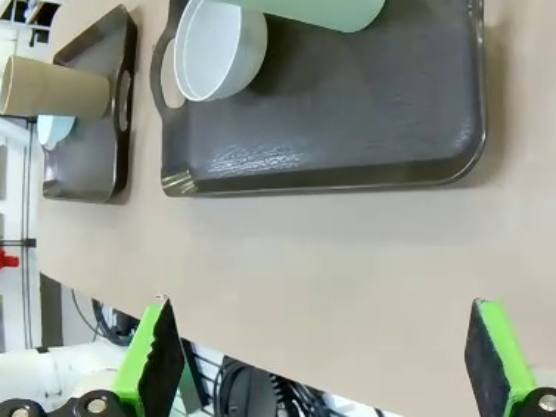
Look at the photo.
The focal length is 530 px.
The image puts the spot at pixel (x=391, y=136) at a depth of 36.3 centimetres.
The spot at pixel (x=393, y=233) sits 36.9 centimetres from the camera.
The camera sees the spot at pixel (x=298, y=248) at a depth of 44.7 centimetres.
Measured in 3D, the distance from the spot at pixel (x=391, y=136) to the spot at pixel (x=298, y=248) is 13.3 centimetres.
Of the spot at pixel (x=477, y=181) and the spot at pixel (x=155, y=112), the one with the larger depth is the spot at pixel (x=155, y=112).
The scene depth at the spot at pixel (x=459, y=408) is 32.1 centimetres.
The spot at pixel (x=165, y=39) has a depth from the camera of 58.5 centimetres.
